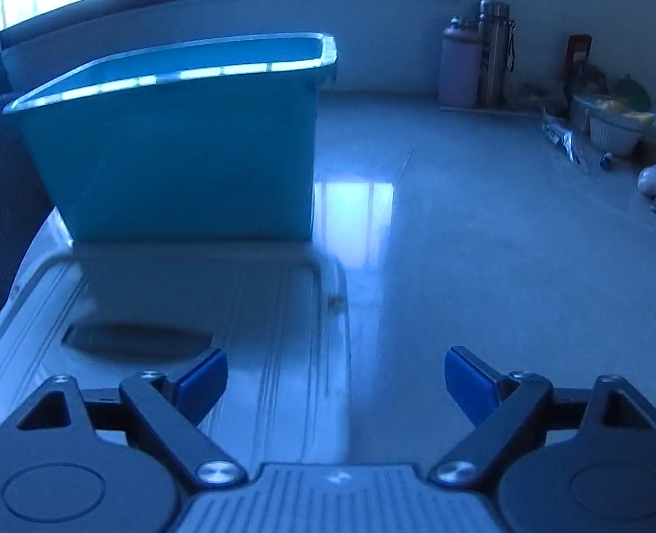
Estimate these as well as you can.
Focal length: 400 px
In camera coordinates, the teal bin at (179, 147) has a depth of 30.0cm.
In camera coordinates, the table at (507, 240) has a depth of 39.0cm.
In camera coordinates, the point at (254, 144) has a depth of 30.3cm.
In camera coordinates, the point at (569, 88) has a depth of 73.9cm.
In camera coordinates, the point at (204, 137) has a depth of 29.5cm.
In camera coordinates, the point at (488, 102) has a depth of 75.6cm.
